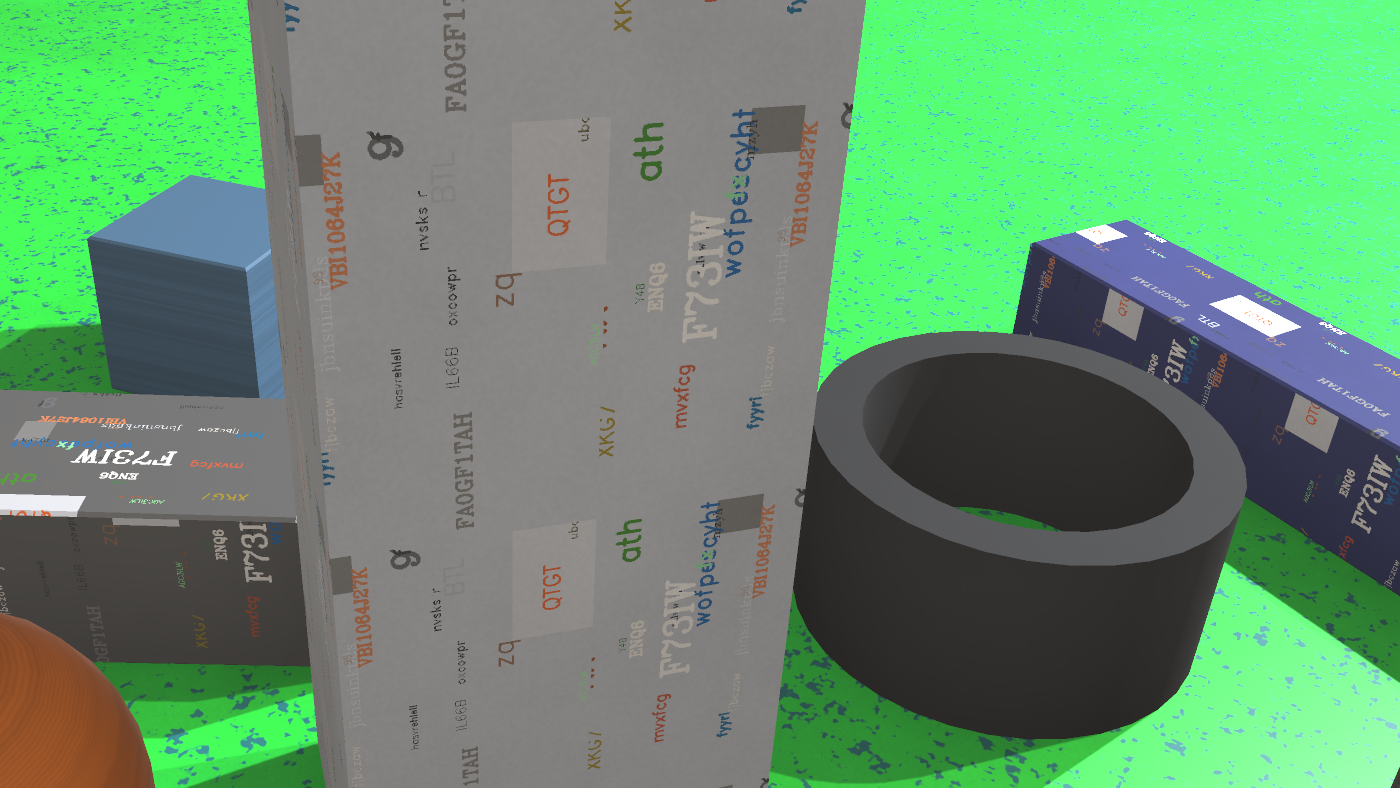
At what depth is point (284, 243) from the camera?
0.684 feet

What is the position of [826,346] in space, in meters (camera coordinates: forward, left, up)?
(0.467, -0.041, 0.015)

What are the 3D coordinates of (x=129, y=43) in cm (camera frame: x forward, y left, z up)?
(67.2, 26.3, 16.1)

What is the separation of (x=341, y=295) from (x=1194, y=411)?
0.784 feet

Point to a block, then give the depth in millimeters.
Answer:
(190, 294), 392 millimeters

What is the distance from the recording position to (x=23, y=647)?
231 millimetres

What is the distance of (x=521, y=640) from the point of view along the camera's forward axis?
0.706ft

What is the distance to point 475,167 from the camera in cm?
17.5

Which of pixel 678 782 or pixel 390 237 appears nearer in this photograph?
pixel 390 237

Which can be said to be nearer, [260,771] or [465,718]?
[465,718]

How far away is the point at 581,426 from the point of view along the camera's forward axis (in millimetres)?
199

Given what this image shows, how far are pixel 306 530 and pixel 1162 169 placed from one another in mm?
473

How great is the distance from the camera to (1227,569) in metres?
0.378

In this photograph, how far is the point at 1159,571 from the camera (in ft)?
0.989

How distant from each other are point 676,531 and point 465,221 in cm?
6.1

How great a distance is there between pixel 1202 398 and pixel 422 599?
0.276 m

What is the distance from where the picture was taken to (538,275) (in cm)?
18.5
